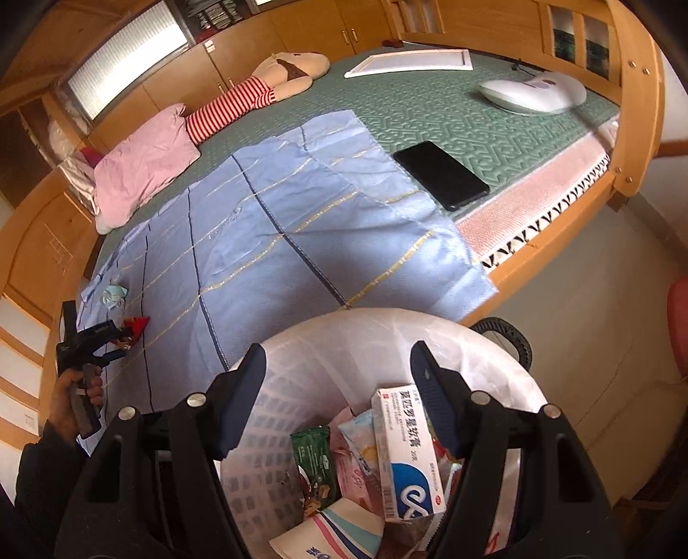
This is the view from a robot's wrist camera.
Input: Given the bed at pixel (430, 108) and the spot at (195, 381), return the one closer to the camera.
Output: The spot at (195, 381)
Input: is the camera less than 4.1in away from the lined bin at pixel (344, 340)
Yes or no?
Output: No
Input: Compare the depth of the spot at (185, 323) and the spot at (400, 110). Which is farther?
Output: The spot at (400, 110)
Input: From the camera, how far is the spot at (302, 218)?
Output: 15.9in
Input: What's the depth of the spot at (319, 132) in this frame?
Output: 22.0in
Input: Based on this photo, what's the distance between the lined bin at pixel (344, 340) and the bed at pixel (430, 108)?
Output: 23.1in
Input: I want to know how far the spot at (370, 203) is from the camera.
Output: 14.7in
